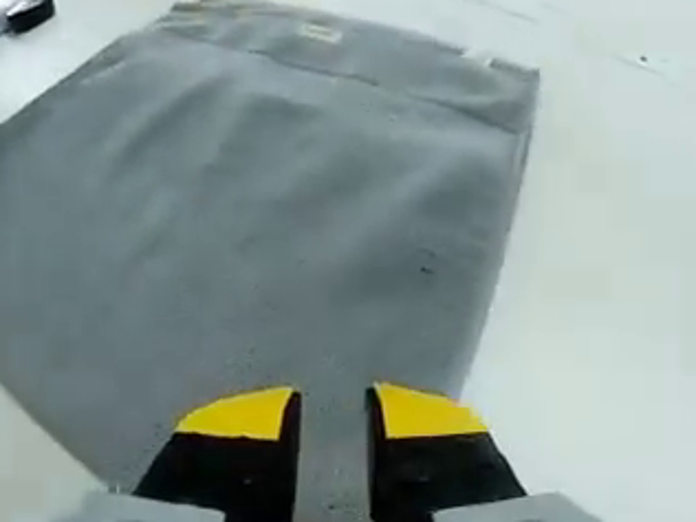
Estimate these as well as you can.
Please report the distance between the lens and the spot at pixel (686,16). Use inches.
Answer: Approximately 17.9 inches
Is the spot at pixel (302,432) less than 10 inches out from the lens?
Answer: Yes
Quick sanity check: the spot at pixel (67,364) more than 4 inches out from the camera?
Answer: Yes
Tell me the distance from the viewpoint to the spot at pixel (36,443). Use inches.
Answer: Approximately 6.6 inches
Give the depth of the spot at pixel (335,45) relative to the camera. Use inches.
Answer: Approximately 13.6 inches
